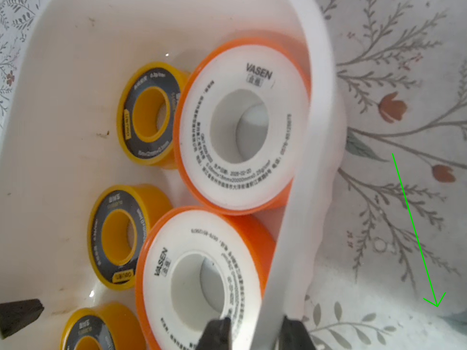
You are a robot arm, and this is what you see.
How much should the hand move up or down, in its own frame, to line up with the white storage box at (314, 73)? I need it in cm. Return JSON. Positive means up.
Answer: {"up_cm": 6.8}
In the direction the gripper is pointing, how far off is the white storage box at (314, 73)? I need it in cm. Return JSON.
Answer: {"answer_cm": 2.5}
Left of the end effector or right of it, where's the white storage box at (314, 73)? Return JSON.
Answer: {"answer": "right"}
